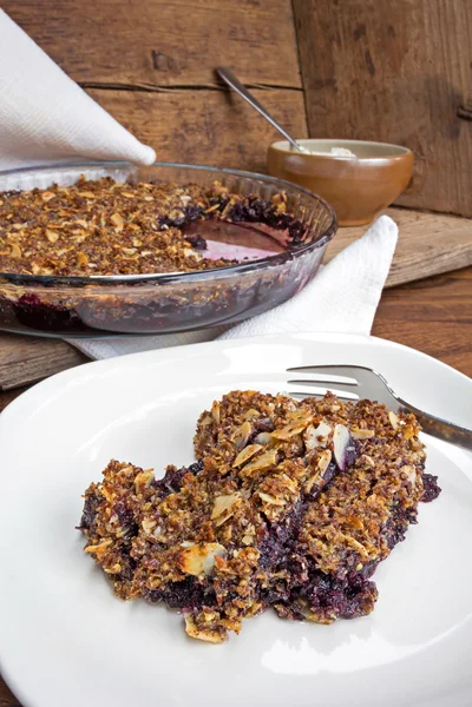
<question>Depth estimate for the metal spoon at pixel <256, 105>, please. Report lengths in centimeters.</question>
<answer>Estimated at 92.2 centimeters.</answer>
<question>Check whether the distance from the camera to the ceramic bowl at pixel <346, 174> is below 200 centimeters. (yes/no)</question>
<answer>yes</answer>
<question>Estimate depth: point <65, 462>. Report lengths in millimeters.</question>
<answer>Roughly 569 millimeters.</answer>
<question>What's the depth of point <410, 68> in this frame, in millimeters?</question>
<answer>925 millimeters, roughly.</answer>
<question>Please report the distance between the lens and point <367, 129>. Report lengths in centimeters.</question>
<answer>I'd say 98.0 centimeters.</answer>
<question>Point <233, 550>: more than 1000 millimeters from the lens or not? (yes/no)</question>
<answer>no</answer>
